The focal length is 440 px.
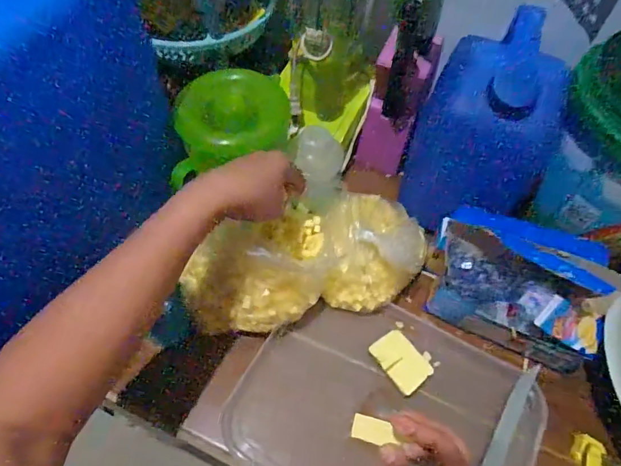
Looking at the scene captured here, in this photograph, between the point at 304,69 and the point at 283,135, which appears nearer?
the point at 283,135

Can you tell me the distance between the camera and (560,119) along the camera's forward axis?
51.6 cm

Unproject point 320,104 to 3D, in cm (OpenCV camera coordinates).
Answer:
(1.4, -18.2, 62.3)

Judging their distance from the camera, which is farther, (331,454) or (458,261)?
(458,261)

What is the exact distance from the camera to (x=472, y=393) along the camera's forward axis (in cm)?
49.5

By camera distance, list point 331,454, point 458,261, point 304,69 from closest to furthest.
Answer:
1. point 331,454
2. point 458,261
3. point 304,69

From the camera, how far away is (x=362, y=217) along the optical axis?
0.546m

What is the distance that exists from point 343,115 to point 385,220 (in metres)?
0.176

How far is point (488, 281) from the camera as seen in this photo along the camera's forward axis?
518 mm

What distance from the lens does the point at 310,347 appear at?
51.8 cm

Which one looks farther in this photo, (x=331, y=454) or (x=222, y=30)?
(x=222, y=30)

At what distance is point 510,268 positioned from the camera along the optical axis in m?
0.505

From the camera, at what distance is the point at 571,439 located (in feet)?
1.573

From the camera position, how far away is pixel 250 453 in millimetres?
466

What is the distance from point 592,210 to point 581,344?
0.490ft

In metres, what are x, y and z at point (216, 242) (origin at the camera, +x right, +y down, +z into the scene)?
(-0.109, 0.011, 0.506)

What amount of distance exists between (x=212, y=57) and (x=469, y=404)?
0.517 metres

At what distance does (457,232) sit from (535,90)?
194mm

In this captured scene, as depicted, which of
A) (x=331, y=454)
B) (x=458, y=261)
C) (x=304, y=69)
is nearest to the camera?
(x=331, y=454)

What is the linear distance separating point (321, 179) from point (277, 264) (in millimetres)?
116

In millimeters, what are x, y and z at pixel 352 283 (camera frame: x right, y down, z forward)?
(50, 62, 537)

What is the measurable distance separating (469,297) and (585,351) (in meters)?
0.128

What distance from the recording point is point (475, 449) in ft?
1.509
